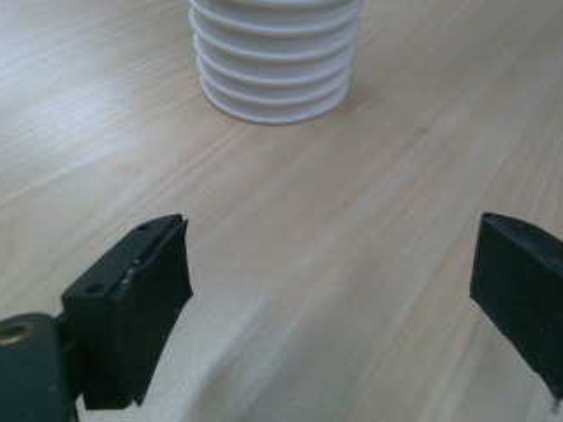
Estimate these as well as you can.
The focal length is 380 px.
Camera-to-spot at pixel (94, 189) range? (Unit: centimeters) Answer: 17.4 cm
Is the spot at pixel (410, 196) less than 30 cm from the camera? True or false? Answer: true
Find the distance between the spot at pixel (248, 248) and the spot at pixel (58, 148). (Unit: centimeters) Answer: 11.1 cm
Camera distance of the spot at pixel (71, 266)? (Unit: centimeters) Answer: 15.0 cm
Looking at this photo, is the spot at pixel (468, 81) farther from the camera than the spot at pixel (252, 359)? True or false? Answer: true
